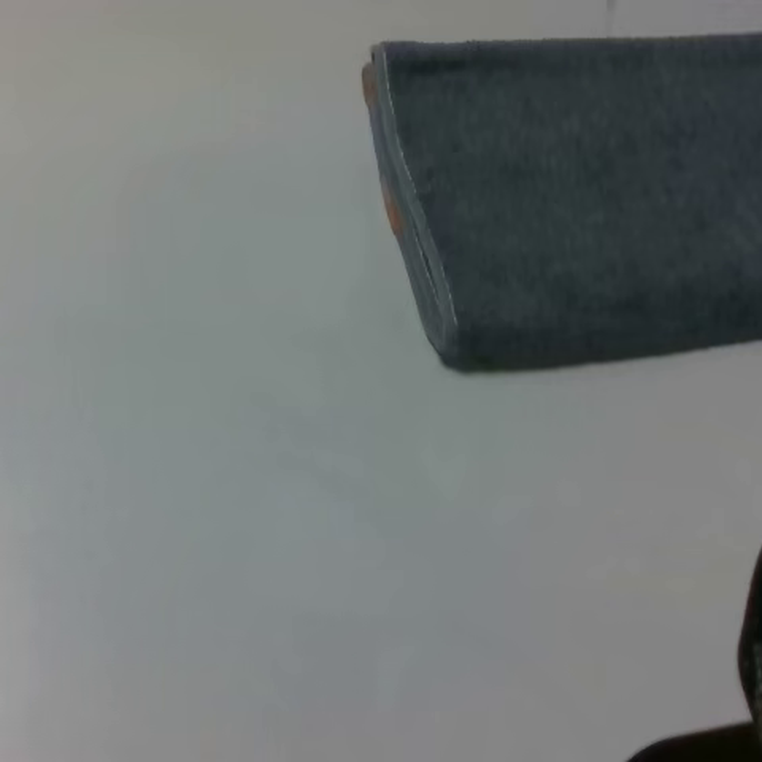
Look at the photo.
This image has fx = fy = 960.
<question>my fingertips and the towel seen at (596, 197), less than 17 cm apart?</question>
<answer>No.</answer>
